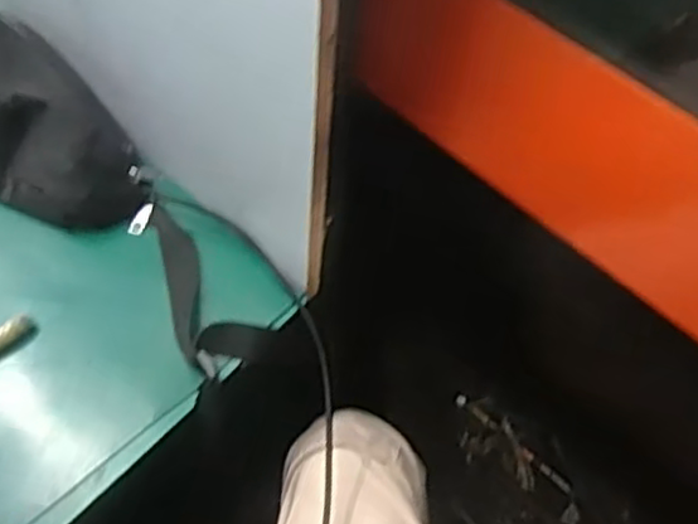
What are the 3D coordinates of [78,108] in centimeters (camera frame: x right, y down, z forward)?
(-24.3, -13.7, 70.6)

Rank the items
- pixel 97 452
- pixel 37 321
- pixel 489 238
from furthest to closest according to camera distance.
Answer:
1. pixel 489 238
2. pixel 37 321
3. pixel 97 452

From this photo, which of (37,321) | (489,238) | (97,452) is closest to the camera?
(97,452)

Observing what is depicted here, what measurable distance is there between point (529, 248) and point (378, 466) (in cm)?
58.3

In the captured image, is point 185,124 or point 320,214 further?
point 185,124

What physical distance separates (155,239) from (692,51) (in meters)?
0.617

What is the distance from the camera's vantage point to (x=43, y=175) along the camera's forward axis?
0.723 meters

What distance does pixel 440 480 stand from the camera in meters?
1.221

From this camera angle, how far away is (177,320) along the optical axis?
68.0 centimetres

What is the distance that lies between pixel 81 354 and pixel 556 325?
0.763 meters

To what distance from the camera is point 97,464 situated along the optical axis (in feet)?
2.047

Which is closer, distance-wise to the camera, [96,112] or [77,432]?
[77,432]

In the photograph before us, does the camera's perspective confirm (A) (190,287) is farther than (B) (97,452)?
Yes

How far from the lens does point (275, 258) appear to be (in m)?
0.705

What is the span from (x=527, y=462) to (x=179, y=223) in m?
0.733

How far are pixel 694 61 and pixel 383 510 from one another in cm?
59.9

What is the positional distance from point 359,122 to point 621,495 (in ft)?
2.175

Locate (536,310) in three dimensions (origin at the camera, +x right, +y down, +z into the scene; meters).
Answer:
(0.279, 0.072, 1.224)

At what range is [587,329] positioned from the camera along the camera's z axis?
3.980 ft

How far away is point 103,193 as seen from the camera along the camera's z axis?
725 millimetres

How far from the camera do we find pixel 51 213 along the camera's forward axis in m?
0.726

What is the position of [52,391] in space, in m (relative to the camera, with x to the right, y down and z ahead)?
(-0.246, 0.106, 0.659)

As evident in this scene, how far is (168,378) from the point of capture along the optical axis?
651 millimetres
